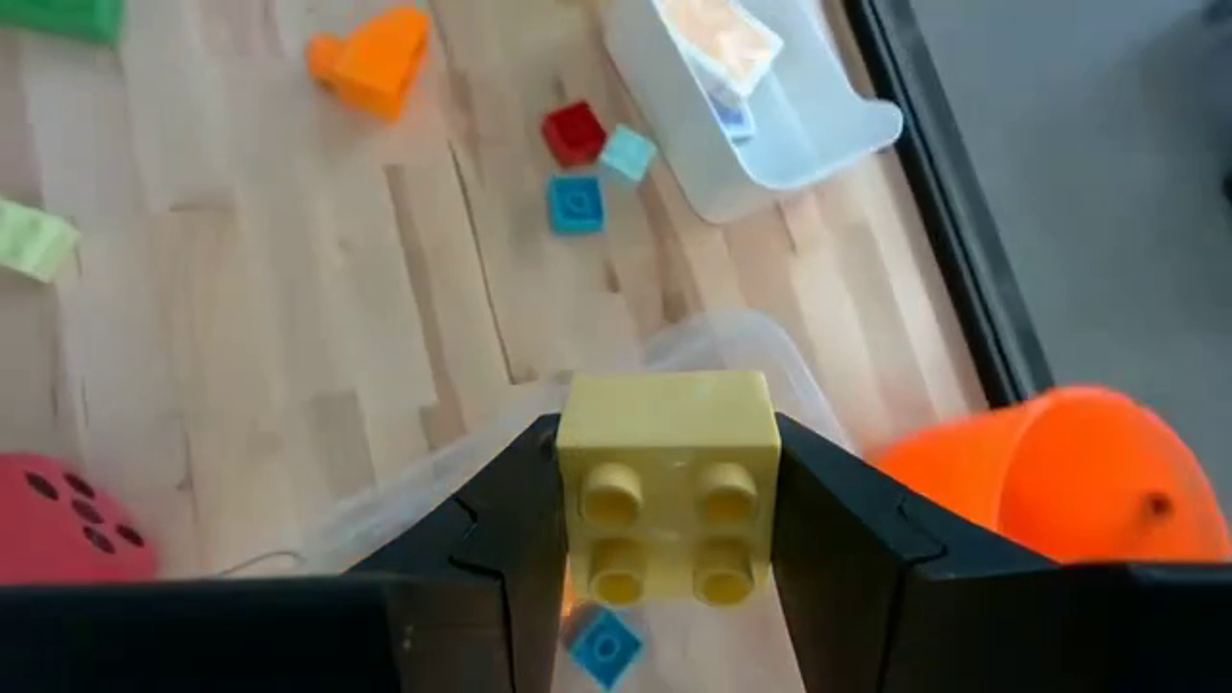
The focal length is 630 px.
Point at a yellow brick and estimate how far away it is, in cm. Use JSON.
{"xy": [670, 480], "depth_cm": 8.8}
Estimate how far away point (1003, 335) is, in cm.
48.9
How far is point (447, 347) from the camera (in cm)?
38.1
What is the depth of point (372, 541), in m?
0.346
